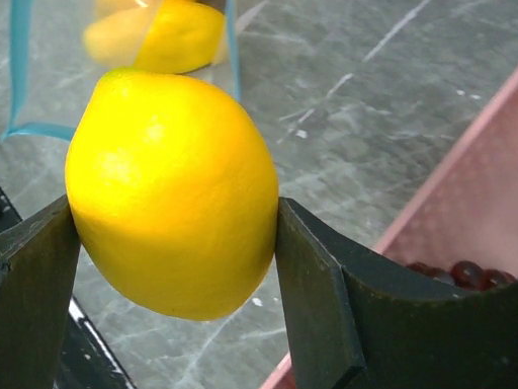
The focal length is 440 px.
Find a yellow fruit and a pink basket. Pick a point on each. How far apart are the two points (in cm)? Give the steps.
Yellow fruit: at (170, 173), depth ≈ 11.6 cm
Pink basket: at (513, 209), depth ≈ 30.9 cm
Offset in the image plane ≈ 23.4 cm
Depth offset = 30.9 − 11.6 = 19.3 cm
Total distance = √(offset in the image plane² + depth offset²) = √(23.4² + 19.3²) = 30.3 cm
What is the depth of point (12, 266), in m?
0.088
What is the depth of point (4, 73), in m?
0.470
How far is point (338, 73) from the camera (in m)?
0.361
